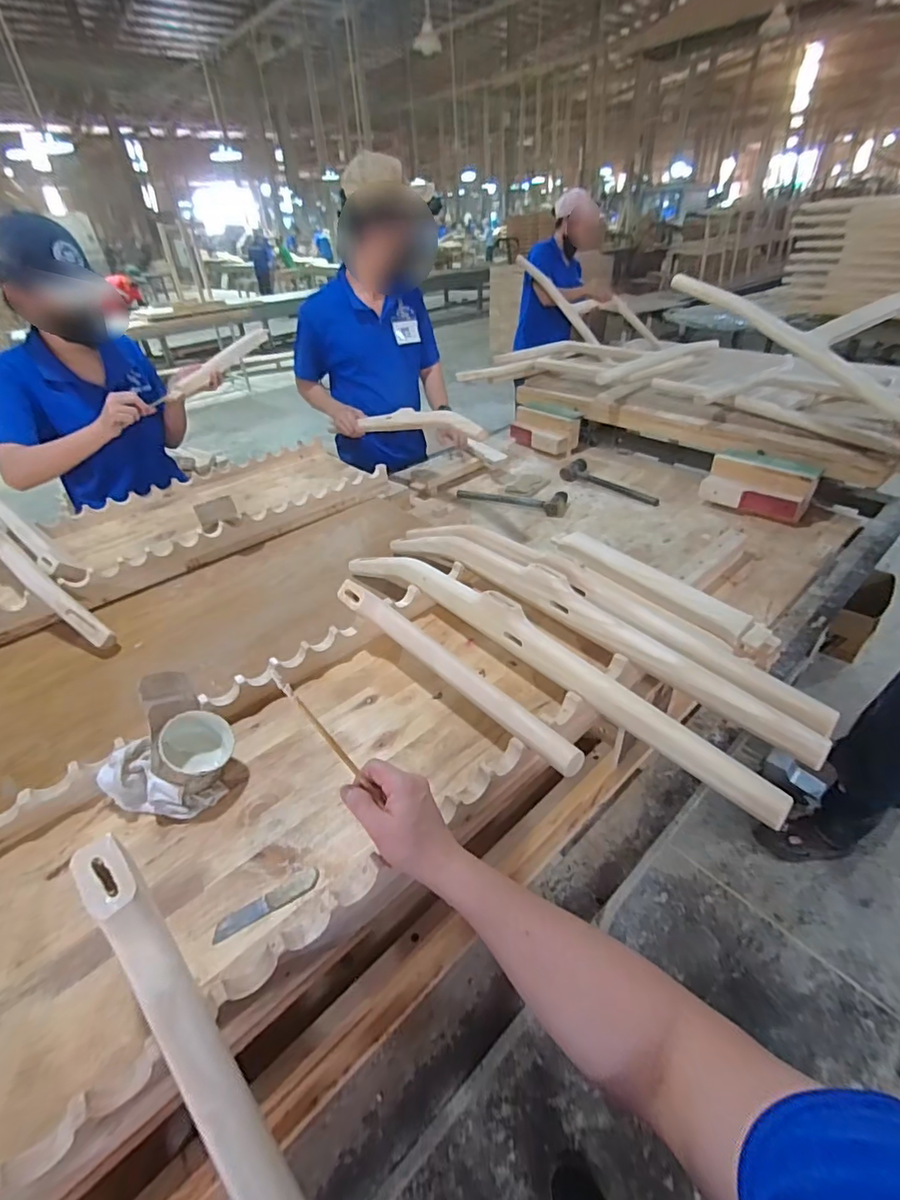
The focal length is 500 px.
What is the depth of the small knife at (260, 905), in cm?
49.5
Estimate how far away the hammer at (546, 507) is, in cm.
150.8
